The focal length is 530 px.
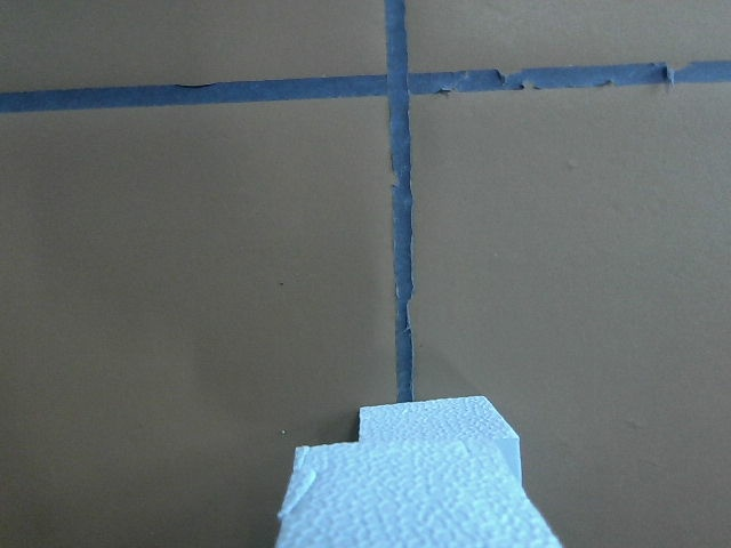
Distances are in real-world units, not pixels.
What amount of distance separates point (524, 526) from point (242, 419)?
16.8cm

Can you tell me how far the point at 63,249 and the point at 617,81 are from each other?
0.910 ft

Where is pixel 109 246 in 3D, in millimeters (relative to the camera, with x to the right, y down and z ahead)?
(-124, -15, 256)

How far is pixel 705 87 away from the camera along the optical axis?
0.824 feet

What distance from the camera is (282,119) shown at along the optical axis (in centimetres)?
25.4

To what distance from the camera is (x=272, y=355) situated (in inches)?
10.12

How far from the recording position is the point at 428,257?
0.836ft

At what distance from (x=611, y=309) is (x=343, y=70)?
6.77 inches

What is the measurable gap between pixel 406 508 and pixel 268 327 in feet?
0.465

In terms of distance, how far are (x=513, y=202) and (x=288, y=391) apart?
0.463 feet

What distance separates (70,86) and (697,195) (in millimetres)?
305

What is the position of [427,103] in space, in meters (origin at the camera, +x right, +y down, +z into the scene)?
(0.029, -0.083, 0.253)

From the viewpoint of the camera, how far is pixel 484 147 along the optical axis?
9.96 inches

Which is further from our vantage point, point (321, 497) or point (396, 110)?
point (396, 110)

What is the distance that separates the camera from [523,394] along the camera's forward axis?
256mm

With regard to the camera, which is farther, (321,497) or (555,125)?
(555,125)

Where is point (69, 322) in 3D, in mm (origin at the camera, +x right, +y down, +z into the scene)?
(-144, 22, 258)

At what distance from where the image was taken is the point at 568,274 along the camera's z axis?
25.4cm

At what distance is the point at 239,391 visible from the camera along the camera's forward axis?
25.8 cm

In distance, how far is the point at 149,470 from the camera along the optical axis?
25.9 centimetres
